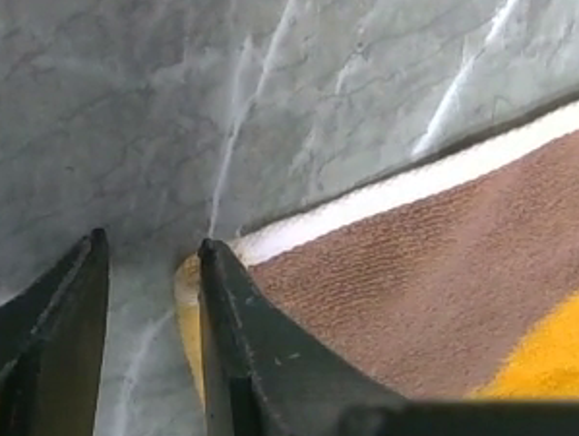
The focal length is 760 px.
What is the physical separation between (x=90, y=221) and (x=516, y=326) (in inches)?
4.80

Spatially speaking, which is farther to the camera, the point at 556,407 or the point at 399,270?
the point at 399,270

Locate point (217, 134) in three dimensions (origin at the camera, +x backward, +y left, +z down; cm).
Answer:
(-14.7, 1.4, -1.6)

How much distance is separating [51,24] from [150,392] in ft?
0.294

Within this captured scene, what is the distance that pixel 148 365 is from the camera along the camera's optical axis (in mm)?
170

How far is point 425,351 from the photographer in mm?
204

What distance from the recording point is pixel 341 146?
16.1 centimetres

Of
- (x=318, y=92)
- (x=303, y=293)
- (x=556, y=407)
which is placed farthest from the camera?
(x=303, y=293)

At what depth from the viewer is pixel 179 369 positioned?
0.174m

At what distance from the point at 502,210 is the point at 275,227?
0.192 ft

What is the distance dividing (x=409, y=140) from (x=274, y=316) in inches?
2.96

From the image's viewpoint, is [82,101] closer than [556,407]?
No

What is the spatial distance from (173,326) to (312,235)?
3.7cm

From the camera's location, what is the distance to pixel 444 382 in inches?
8.36

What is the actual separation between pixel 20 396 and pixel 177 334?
9.0 cm

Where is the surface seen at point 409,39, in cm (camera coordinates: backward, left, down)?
(-15.4, -2.4, -3.6)

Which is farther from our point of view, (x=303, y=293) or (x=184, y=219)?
(x=303, y=293)

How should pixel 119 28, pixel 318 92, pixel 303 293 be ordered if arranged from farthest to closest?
pixel 303 293, pixel 318 92, pixel 119 28

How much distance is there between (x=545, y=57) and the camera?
17.0 centimetres

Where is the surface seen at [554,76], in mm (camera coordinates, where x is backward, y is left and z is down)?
(-174, -58, -31)

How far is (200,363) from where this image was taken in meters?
0.174

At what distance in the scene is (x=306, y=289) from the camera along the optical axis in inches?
6.95

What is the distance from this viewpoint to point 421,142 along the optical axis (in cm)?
16.9
